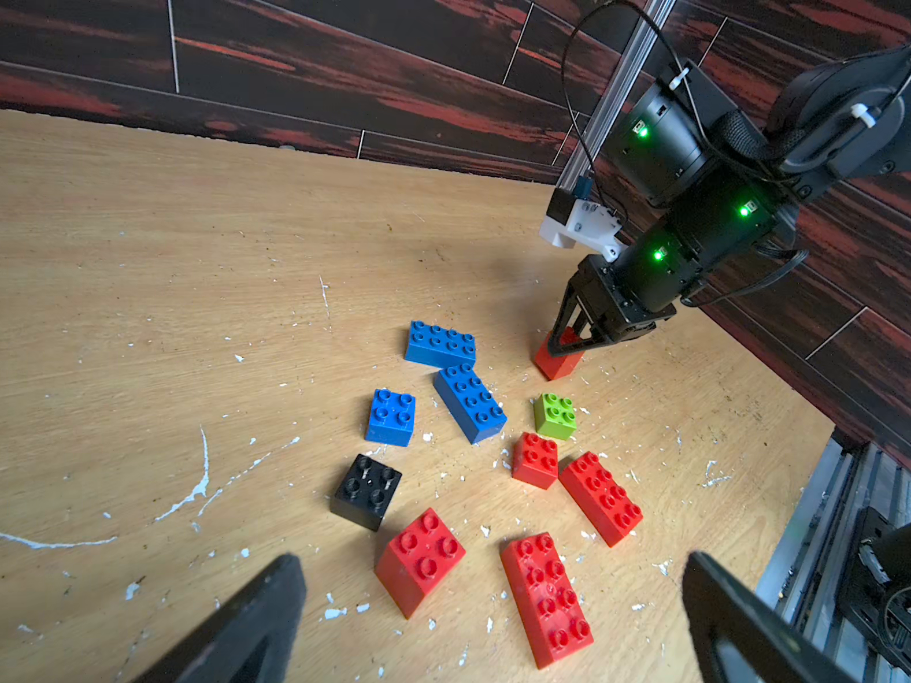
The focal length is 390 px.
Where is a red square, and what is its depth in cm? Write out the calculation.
Position in the image: (420, 558)
Endpoints: (387, 590), (452, 534)
Size in the image = √((452 − 387)² + (590 − 534)²) = 86 px
Actual size ≈ 4.7 cm
Distance from the camera = focal length × actual size / size in the image = 390 × 4.7 / 86 = 21.3 cm
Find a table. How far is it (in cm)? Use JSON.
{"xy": [482, 278], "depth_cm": 49.4}
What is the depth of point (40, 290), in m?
0.262
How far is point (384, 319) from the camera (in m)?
0.374
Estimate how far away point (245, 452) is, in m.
0.243
